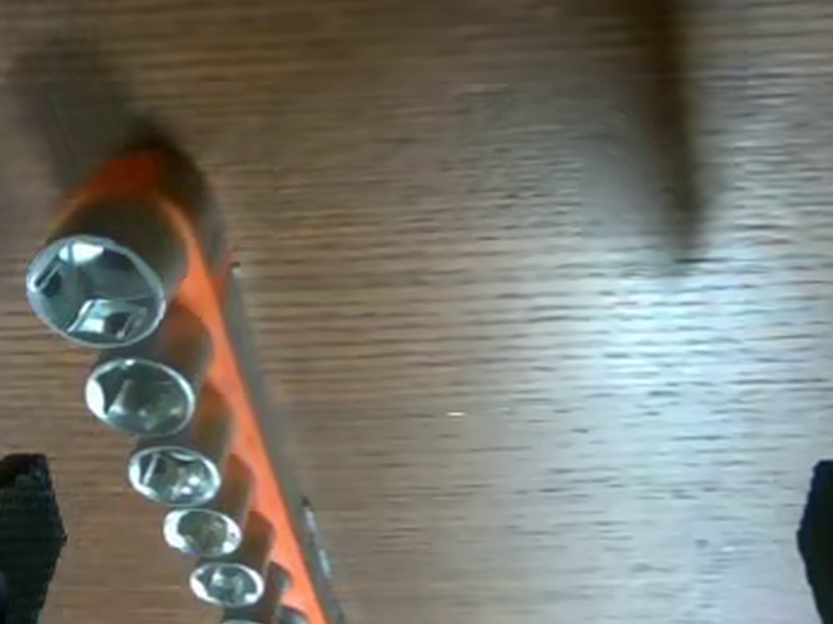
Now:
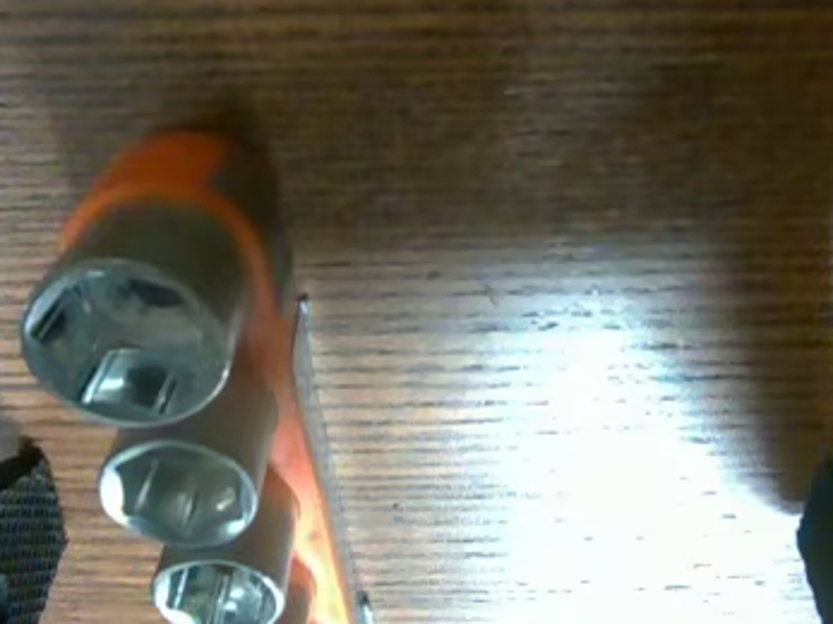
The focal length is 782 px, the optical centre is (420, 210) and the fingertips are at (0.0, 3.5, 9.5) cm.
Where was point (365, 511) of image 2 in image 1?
[299, 431]
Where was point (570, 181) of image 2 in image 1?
[431, 177]
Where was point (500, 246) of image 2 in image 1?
[378, 223]
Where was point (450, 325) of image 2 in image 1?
[346, 282]
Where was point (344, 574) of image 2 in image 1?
[282, 478]
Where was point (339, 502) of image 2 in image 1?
[277, 423]
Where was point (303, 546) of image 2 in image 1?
[240, 446]
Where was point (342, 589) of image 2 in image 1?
[278, 486]
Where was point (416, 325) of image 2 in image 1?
[321, 283]
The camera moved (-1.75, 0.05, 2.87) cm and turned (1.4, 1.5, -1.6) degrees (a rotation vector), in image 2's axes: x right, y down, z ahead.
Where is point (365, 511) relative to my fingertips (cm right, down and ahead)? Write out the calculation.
Same point in image 1: (299, 431)
Lens distortion: small
Corrected for the turn = (299, 431) rotated by (-1.4, -1.5, 1.6) degrees = (271, 449)
Disparity in x = 271 - 365 = -94 px
Pixels from centre = 271 - 420 = -149 px
Depth = (focal length * move right - pixels from centre * move ahead) / disparity = (782 * (-1.75) - (-149) * 2.87) / (-94) = (-1368.5 - (-427.63)) / (-94) = -940.87 / (-94) = 10.0 cm
Right of the camera = (x - centre x) * depth / focal length = (365 - 420) * 10.0 / 782 = -0.7 cm
Down from the camera = (y - centre y) * depth / focal length = (511 - 210) * 10.0 / 782 = 3.8 cm
From the fingertips = (right, down, depth) - fingertips = (-0.7, 3.8, 10.0) - (0.0, 3.5, 9.5) = (-0.7, 0.3, 0.5) cm
Between the fingers? yes
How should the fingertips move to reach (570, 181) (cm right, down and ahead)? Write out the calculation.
Same point in image 1: (431, 177)
Lens distortion: small
Corrected for the turn = (431, 177) rotated by (-1.4, -1.5, 1.6) degrees = (411, 196)
Disparity in x = 411 - 570 = -159 px
Pixels from centre = 411 - 420 = -9 px
Depth = (focal length * move right - pixels from centre * move ahead) / disparity = (782 * (-1.75) - (-9) * 2.87) / (-159) = (-1368.5 - (-25.83)) / (-159) = -1342.67 / (-159) = 8.4 cm
Right of the camera = (x - centre x) * depth / focal length = (570 - 420) * 8.4 / 782 = 1.6 cm
Down from the camera = (y - centre y) * depth / focal length = (181 - 210) * 8.4 / 782 = -0.3 cm
From the fingertips = (right, down, depth) - fingertips = (1.6, -0.3, 8.4) - (0.0, 3.5, 9.5) = (1.6, -3.8, -1.1) cm
Between the fingers? no
